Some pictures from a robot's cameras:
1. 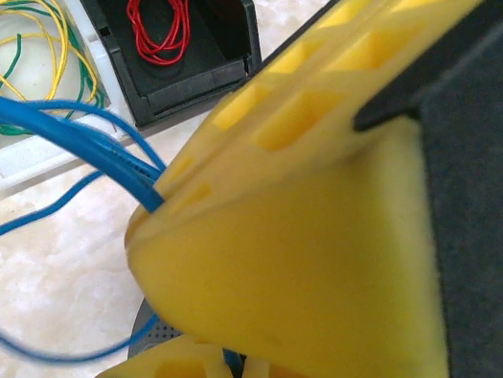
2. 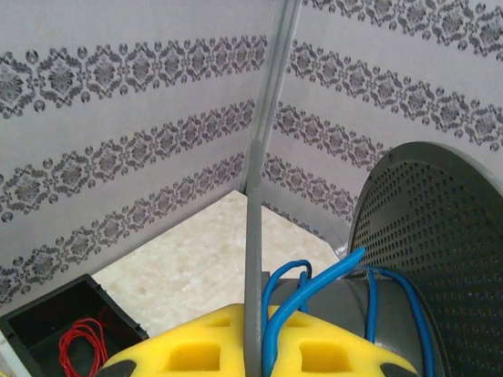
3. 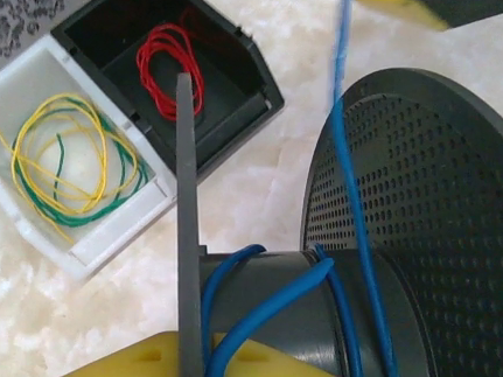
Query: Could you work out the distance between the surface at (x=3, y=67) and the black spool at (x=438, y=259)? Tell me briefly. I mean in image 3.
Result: Estimated: 18.0 inches.
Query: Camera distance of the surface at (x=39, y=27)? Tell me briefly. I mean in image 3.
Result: 17.4 inches or so.
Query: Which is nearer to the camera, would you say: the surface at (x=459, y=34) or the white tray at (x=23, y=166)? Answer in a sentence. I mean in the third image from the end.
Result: It looks like the surface at (x=459, y=34) is nearer.
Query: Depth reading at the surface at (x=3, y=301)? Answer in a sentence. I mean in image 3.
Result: It's 15.6 inches away.
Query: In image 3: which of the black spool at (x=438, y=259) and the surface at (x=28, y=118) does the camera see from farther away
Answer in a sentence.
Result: The surface at (x=28, y=118) is deeper.
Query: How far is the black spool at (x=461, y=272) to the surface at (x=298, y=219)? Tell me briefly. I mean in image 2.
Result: Just about 31.0 inches.
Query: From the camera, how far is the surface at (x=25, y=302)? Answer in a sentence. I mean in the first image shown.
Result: Its depth is about 11.1 inches.
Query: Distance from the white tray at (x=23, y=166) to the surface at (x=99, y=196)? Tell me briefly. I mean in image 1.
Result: Roughly 2.4 inches.
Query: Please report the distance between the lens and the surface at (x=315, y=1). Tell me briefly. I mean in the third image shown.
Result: 19.2 inches or so.
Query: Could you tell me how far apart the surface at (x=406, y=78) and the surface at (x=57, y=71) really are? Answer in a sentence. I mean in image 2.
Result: My estimate is 21.9 inches.
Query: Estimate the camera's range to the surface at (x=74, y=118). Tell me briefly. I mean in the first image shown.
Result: Roughly 12.0 inches from the viewpoint.
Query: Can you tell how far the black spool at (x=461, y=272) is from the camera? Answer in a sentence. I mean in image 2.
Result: It's 4.6 inches away.
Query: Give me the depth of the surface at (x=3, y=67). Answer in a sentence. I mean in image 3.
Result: It's roughly 17.3 inches from the lens.
